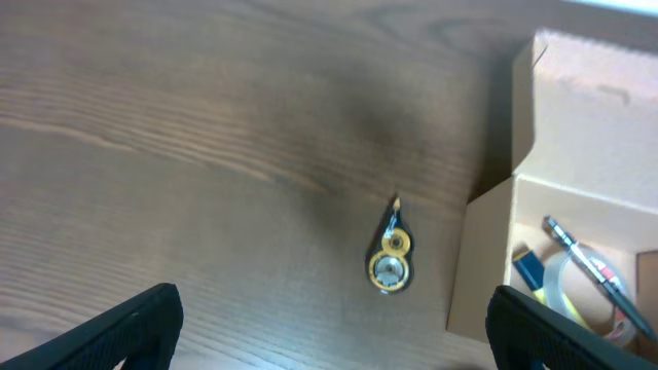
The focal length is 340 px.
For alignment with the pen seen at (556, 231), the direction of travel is right.
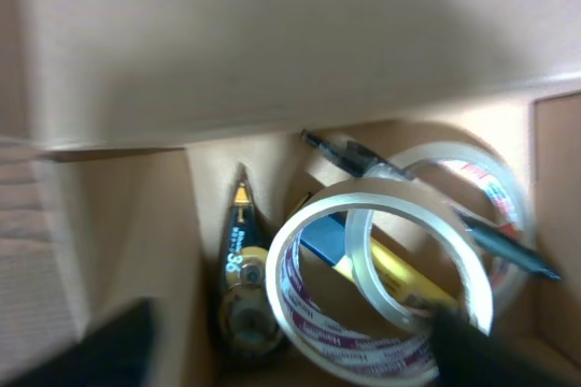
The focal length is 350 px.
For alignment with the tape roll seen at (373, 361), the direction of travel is right.
